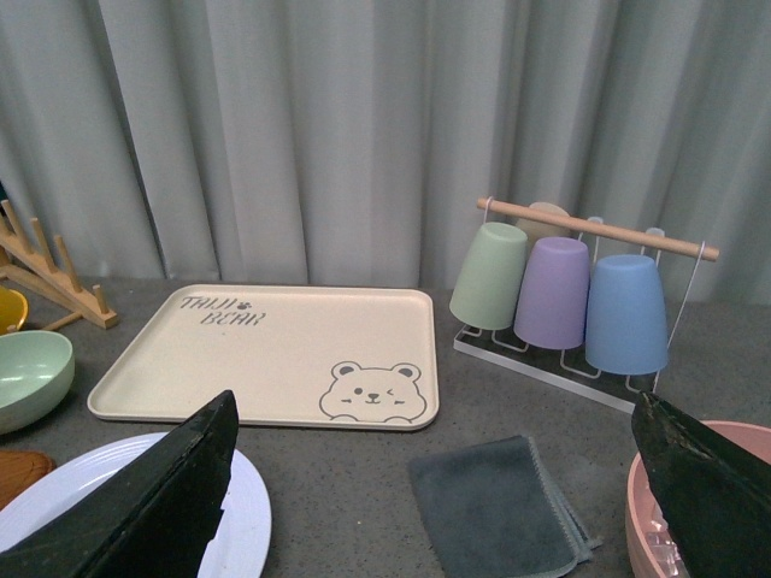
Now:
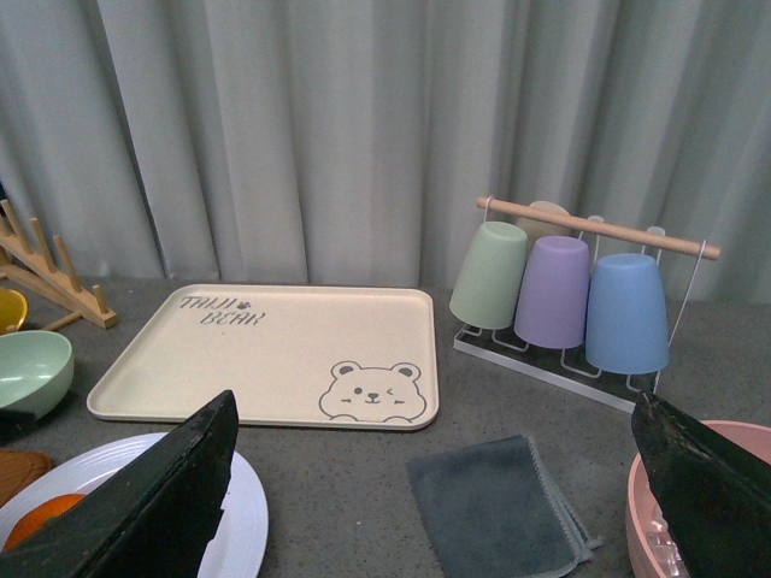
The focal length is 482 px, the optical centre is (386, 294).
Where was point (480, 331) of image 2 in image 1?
[479, 332]
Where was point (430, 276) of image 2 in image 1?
[430, 276]
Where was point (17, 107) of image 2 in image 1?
[18, 108]
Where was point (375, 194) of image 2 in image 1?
[375, 195]
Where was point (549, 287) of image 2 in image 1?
[549, 288]
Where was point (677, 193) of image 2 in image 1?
[676, 194]
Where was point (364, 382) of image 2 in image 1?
[364, 382]
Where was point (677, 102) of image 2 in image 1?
[676, 104]
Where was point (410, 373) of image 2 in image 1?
[410, 374]
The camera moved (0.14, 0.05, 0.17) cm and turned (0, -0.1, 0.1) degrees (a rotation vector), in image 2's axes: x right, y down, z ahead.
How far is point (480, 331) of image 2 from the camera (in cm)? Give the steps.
Same point in image 1: (479, 332)
Lens distortion: small
Corrected for the turn = (479, 332) rotated by (0, 0.1, -0.1) degrees = (480, 332)
Disparity in y = 332 - 331 = 1 px, too small to triangulate
Depth: about 61.5 cm
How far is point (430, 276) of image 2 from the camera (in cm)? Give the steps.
Same point in image 1: (430, 276)
Lens distortion: small
Corrected for the turn = (430, 276) rotated by (0, 0.1, -0.1) degrees = (431, 276)
Disparity in x = 431 - 430 = 1 px, too small to triangulate
Depth: about 76.2 cm
